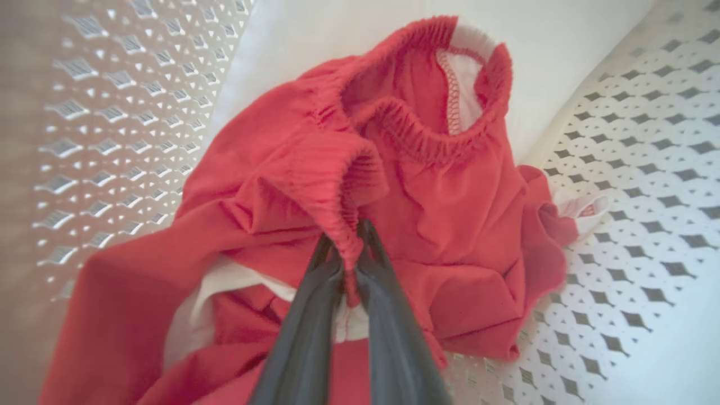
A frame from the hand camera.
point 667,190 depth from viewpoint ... 12.3 cm.
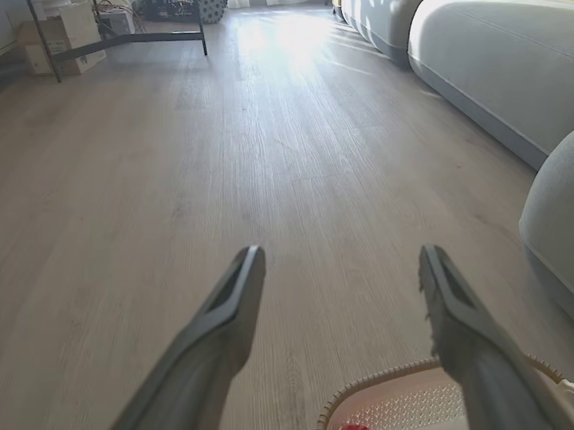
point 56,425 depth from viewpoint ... 61.5 cm.
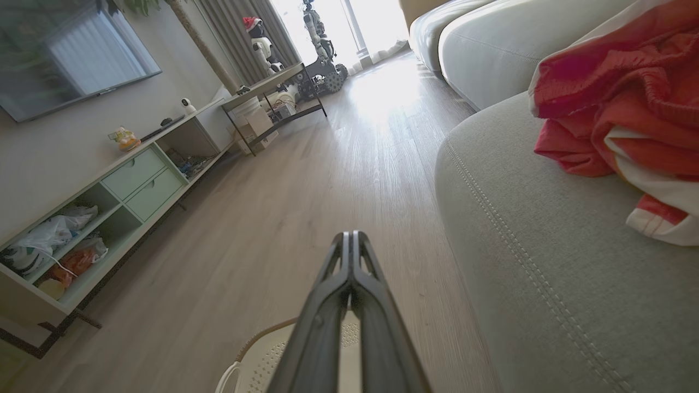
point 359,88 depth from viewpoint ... 275.3 cm.
